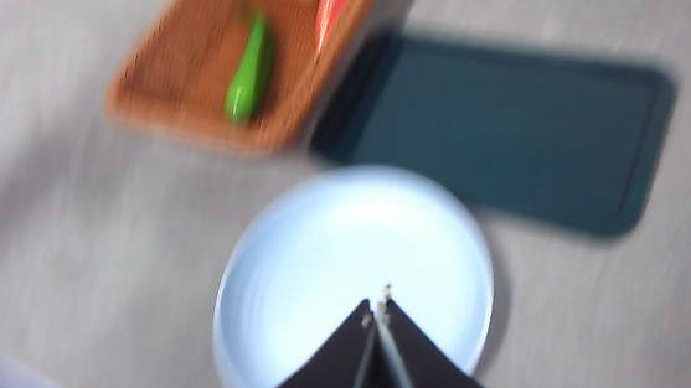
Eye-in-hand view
### What is the projected distance from the fingertips to the plate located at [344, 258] along the approach direction?
1) 27 cm
2) 6 cm
3) 12 cm
4) 3 cm
1)

